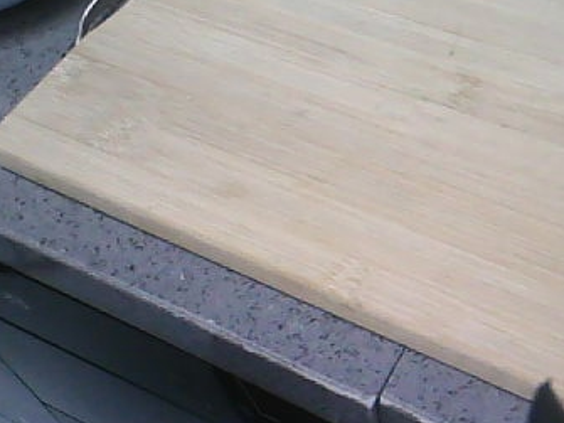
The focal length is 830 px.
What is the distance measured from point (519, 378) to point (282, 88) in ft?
0.572

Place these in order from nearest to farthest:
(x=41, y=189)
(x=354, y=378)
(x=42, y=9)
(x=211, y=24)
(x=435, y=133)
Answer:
(x=354, y=378)
(x=435, y=133)
(x=41, y=189)
(x=211, y=24)
(x=42, y=9)

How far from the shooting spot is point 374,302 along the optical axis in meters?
0.320

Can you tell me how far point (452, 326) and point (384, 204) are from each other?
62 millimetres

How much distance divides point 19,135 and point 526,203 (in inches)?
8.96

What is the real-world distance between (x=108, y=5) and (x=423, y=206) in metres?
0.217

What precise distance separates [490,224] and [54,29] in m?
0.260

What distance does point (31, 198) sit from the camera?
38.8 centimetres

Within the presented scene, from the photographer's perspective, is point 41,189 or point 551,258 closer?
point 551,258

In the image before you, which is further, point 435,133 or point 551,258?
point 435,133

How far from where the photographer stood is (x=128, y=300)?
361mm

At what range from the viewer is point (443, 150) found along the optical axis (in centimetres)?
35.7

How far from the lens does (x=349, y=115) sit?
1.234 feet

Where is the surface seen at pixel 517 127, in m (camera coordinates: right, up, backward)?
(0.103, 0.037, -0.360)

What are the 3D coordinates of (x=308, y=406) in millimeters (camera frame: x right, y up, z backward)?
(11, -83, -347)

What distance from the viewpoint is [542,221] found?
33.0 cm

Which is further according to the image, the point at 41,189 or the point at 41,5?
the point at 41,5

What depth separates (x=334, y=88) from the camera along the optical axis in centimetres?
38.7

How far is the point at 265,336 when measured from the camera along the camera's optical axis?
1.094ft

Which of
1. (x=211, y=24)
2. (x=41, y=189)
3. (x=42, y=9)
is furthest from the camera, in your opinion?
(x=42, y=9)

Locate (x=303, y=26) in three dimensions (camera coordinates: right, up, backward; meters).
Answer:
(0.011, 0.091, -0.414)

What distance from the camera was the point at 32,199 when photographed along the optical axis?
15.25 inches

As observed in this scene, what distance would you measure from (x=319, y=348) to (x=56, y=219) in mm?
136
